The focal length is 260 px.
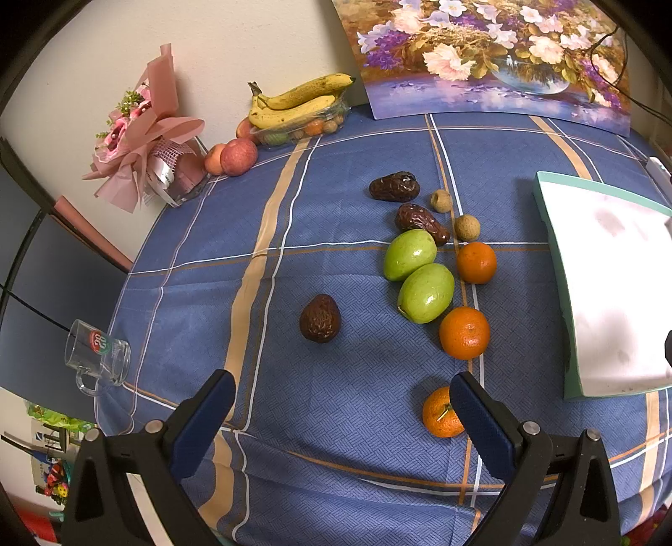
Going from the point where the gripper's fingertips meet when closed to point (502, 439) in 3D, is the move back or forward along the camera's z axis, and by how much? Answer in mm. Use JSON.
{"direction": "back", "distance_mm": 72}

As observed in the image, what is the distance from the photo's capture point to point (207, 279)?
1.037ft

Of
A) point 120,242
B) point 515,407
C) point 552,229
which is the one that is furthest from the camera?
point 120,242

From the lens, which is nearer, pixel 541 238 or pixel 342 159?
pixel 541 238

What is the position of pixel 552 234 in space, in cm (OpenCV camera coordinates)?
(19.2, -5.5, 16.9)

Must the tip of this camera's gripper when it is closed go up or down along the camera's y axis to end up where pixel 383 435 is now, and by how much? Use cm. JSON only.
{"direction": "down", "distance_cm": 7.0}

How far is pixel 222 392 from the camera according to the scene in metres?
0.089

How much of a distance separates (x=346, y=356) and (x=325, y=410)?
0.159 ft

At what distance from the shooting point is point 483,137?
275mm

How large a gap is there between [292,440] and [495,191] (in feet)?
1.055

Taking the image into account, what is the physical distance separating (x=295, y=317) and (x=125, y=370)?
1.097 ft

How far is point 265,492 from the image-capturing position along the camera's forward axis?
16.8 centimetres

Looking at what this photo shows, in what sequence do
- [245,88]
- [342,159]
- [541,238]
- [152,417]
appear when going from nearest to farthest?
[541,238] → [152,417] → [342,159] → [245,88]

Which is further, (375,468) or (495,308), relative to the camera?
(495,308)

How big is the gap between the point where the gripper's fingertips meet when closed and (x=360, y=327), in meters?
0.088

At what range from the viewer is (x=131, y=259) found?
114.2cm

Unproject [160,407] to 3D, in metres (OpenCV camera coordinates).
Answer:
(-0.227, 0.143, 0.246)

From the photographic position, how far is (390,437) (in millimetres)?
167

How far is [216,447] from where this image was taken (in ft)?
0.656

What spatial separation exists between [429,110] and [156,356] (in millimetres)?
577

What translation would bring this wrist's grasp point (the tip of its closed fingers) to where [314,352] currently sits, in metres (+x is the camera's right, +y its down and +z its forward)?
(-0.022, 0.015, 0.090)

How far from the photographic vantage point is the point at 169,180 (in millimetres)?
361

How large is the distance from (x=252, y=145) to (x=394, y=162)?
0.922ft

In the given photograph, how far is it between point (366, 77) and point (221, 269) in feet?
1.260

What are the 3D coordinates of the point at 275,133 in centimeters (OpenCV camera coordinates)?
(-11.9, -29.9, 39.9)

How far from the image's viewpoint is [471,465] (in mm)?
136

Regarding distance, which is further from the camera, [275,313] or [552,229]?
[275,313]
